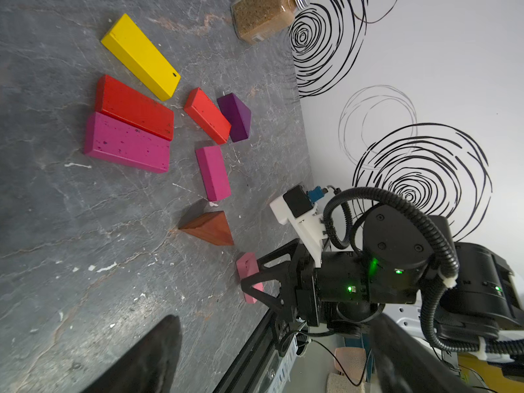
Is the rectangle at (124, 40) within a radius of 400 millimeters around the gripper fingertips? (Y/N)
Y
Work out how the tool tip must move in its own frame to touch the magenta brick at (116, 142). No need to be exact.
121 millimeters left / 48 millimeters up / 107 millimeters forward
